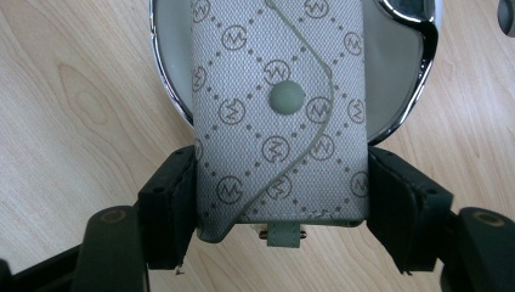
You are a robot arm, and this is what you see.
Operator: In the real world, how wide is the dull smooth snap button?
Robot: It's about 0.4 in across.
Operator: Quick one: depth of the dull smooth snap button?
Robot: Looks like 3.1 in.
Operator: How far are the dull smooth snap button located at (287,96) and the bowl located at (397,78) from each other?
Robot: Somewhere around 2.9 in.
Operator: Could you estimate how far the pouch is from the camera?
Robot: Roughly 3.2 in.
